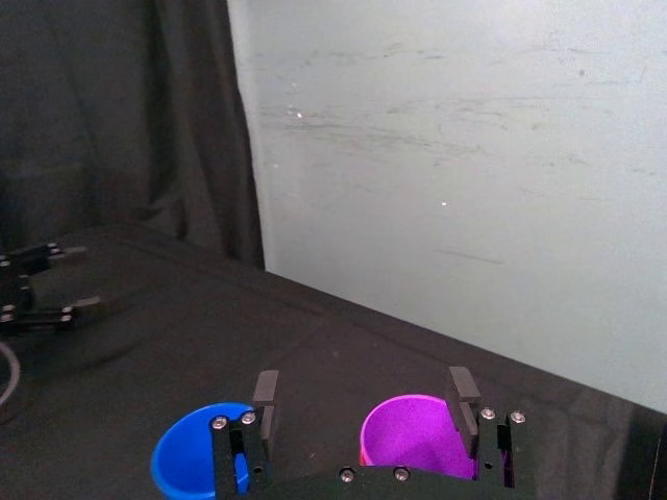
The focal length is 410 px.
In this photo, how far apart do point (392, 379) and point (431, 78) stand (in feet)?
1.57

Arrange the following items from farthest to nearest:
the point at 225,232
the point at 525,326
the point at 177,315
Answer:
the point at 225,232, the point at 525,326, the point at 177,315

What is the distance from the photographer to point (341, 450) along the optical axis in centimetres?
32.0

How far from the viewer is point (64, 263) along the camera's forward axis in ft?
1.34

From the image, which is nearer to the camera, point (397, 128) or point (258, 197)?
point (397, 128)

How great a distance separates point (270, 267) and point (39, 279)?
52.8 cm

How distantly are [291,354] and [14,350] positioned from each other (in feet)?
1.03

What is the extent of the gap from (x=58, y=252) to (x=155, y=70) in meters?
0.52

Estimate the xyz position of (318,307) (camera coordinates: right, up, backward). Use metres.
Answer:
(-0.024, -0.063, -0.506)

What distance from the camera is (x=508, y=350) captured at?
0.74 m

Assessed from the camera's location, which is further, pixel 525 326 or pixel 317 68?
pixel 317 68

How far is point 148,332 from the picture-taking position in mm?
474

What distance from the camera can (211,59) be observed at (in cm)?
81.7

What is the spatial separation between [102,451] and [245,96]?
74.2cm

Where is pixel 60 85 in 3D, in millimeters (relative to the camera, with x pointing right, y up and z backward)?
(-479, 296, -703)

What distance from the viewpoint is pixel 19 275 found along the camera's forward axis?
36.9 cm

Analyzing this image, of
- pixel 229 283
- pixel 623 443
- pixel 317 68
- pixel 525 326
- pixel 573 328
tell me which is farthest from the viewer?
pixel 317 68

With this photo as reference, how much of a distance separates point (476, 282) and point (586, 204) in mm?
218

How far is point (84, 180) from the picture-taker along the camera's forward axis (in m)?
0.77

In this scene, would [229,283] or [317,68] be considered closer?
[229,283]

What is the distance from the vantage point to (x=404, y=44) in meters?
0.65

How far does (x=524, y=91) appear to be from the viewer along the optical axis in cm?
56.8

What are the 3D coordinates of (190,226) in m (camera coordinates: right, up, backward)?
(-0.333, 0.068, -0.926)
